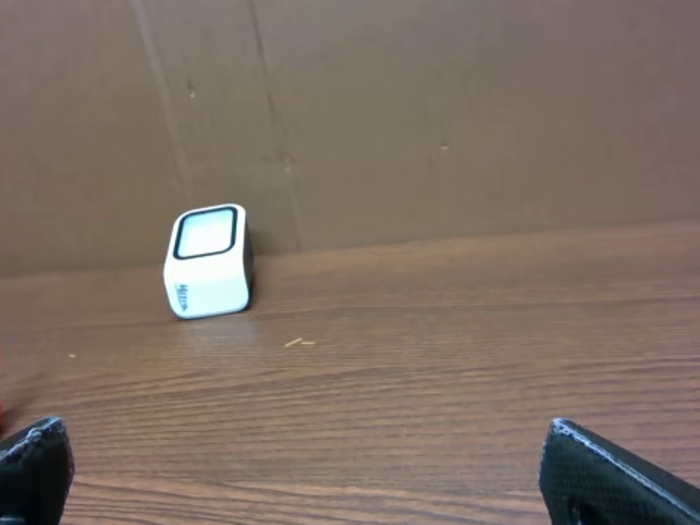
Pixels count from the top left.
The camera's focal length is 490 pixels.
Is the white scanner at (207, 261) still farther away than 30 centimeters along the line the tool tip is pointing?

Yes

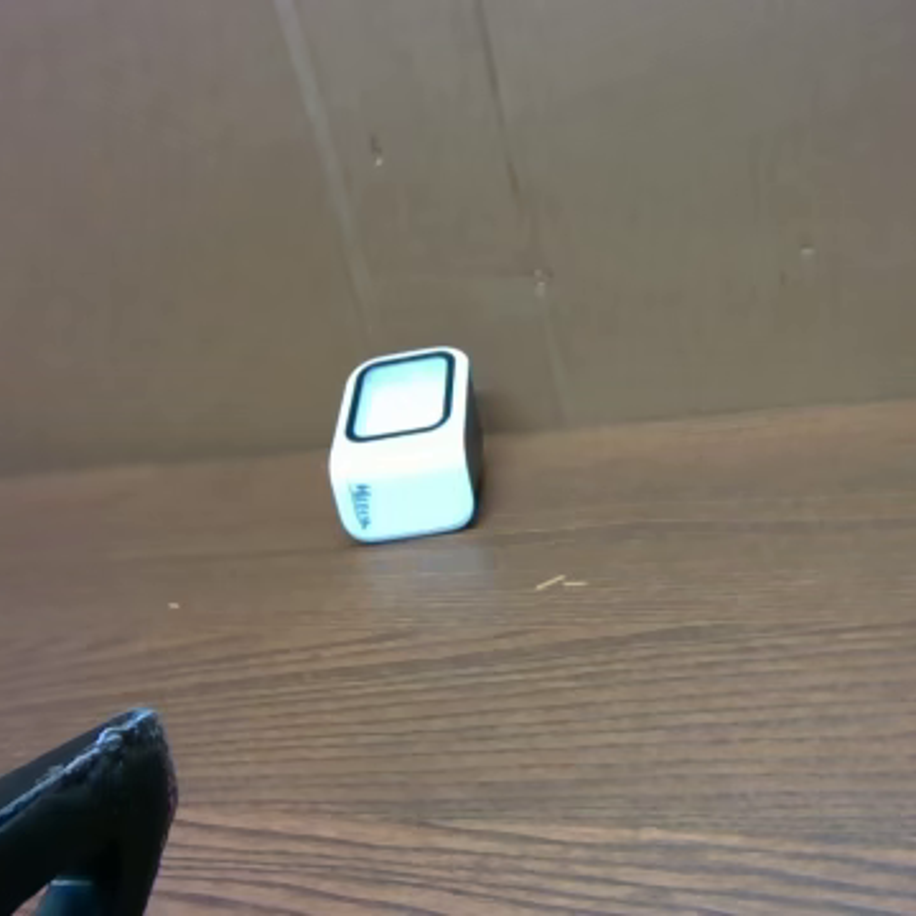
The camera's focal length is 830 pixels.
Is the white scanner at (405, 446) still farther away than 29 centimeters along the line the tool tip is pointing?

Yes

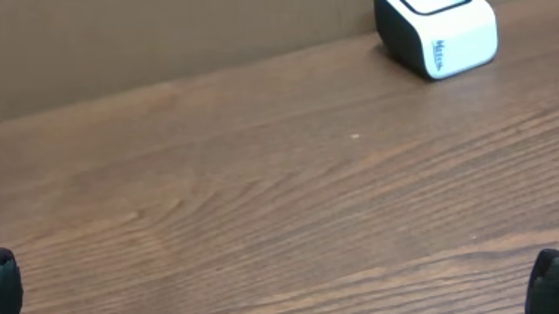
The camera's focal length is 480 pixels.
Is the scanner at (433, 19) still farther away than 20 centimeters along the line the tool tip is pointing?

Yes

